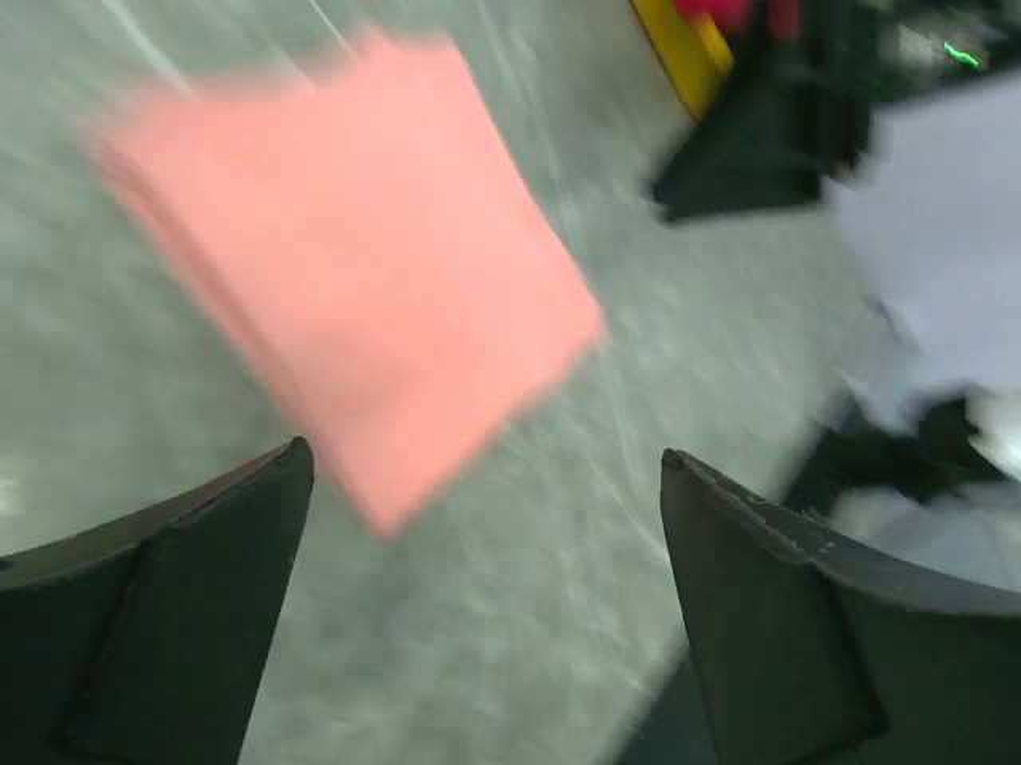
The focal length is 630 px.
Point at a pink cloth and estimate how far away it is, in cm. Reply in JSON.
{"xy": [348, 222], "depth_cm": 36.2}
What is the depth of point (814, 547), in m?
0.087
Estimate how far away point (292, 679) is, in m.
0.300
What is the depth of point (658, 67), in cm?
59.8
